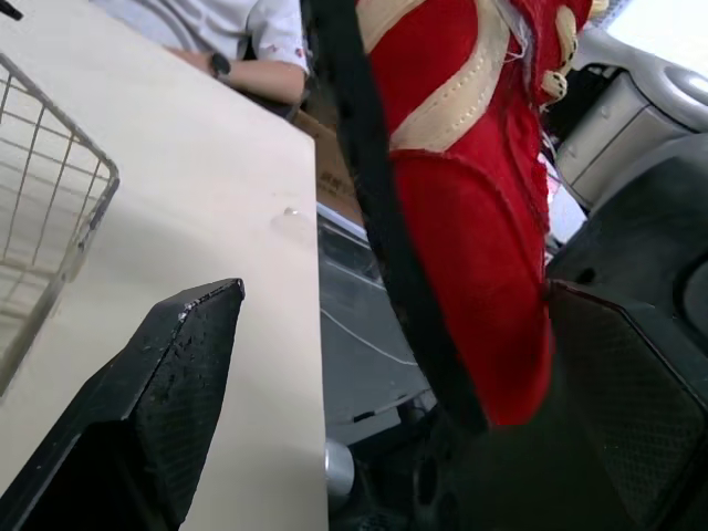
The actual distance between the red shoe @ 476,222 and the point at 212,228 is close to 0.339 m.
From the lens, the red shoe @ 476,222 is about 0.091 m away.
The depth of the point at 212,245 exceeds that of the point at 387,35 by 0.288 m.
Looking through the camera, the point at 446,259 is about 0.091 m away.
Checking the point at 412,126 against the point at 193,41, the one with less depth is the point at 412,126.
Of the two, the point at 212,228 and the point at 180,328, the farther is the point at 212,228.
The real-world distance between the point at 387,35 and the point at 446,259 is approximately 0.047 m.
